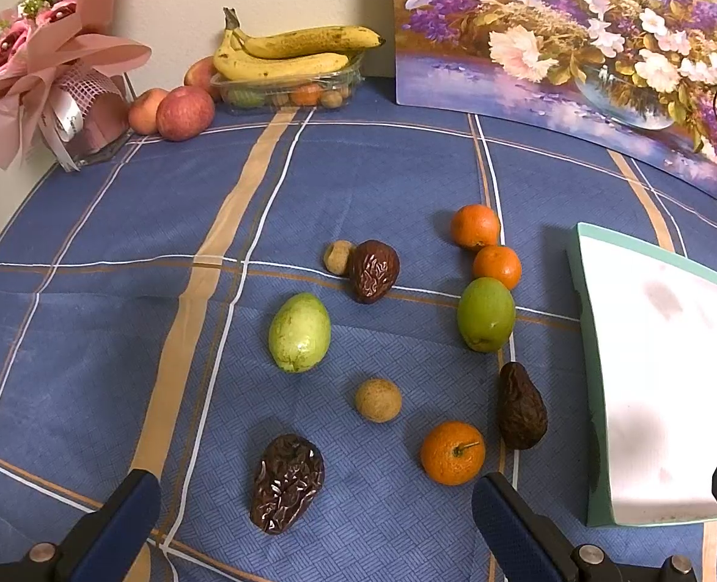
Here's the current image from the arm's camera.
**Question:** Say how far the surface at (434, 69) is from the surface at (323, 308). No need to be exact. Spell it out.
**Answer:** three hundred fifty-two millimetres

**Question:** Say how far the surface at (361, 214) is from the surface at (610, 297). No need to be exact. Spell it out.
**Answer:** two hundred twenty-four millimetres

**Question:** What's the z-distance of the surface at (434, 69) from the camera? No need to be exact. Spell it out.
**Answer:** four hundred millimetres

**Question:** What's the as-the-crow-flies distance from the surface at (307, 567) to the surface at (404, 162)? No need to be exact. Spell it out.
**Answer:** three hundred forty-seven millimetres

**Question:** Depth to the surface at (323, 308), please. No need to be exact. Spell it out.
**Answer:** two hundred thirty-seven millimetres

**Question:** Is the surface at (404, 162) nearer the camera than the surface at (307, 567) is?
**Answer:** no

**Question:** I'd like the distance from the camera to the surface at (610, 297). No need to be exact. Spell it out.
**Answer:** two hundred sixty-six millimetres

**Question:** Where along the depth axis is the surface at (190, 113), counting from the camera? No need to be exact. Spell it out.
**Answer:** three hundred ninety-one millimetres

